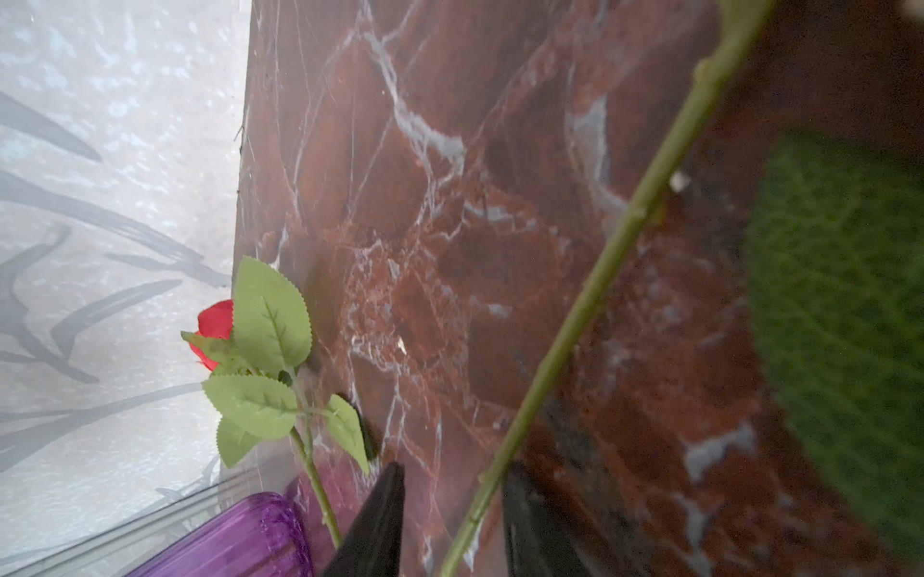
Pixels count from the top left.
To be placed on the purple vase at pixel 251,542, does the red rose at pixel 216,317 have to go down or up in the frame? Down
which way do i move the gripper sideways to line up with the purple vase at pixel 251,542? Left
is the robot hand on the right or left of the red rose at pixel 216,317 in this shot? Right
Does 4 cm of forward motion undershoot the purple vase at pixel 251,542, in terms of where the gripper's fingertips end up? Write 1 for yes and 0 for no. 1
